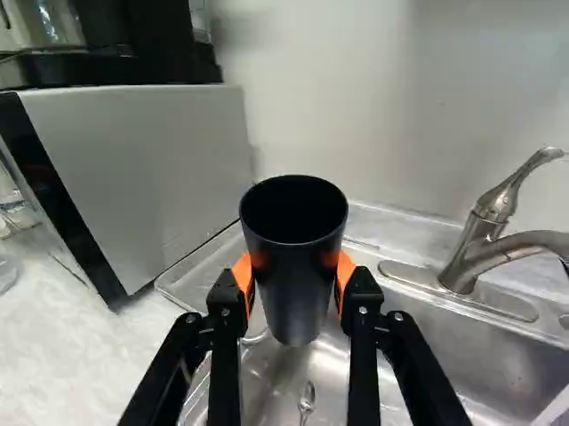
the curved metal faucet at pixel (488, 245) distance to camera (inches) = 12
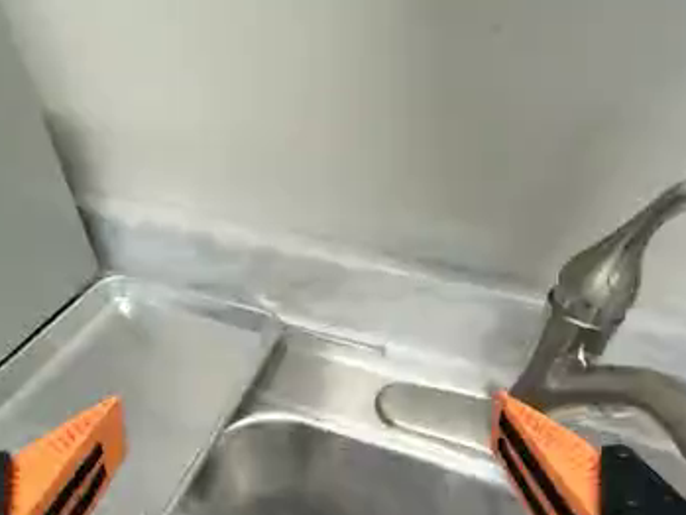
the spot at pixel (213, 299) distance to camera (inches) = 20
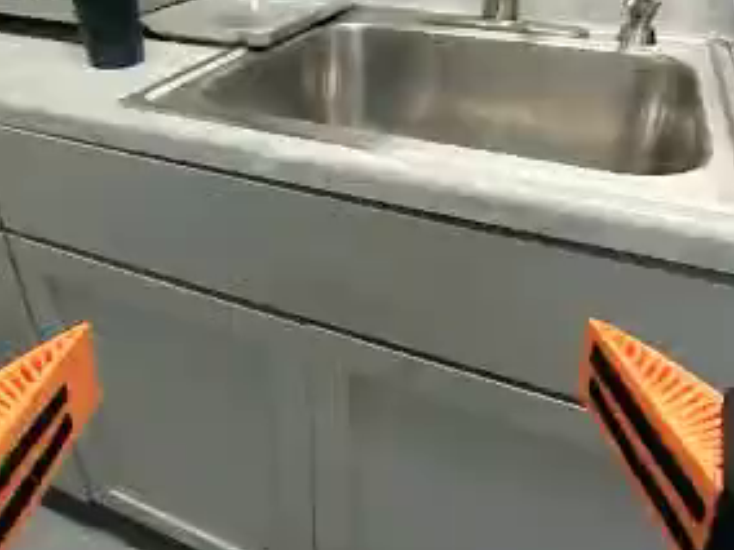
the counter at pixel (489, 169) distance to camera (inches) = 21
